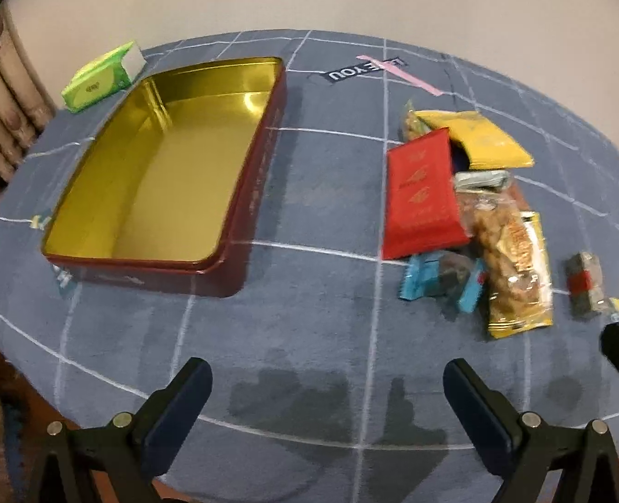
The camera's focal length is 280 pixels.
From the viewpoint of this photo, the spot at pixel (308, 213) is twenty-one centimetres away.
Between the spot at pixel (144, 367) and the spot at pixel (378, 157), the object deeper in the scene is the spot at pixel (378, 157).
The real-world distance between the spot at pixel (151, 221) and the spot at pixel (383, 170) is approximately twenty centimetres.
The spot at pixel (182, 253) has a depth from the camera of twenty centimetres.
